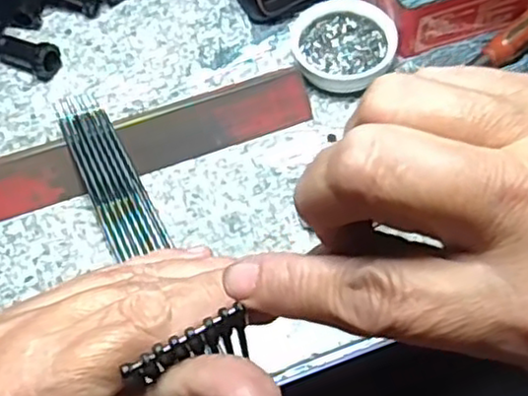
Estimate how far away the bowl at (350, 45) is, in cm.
49.5
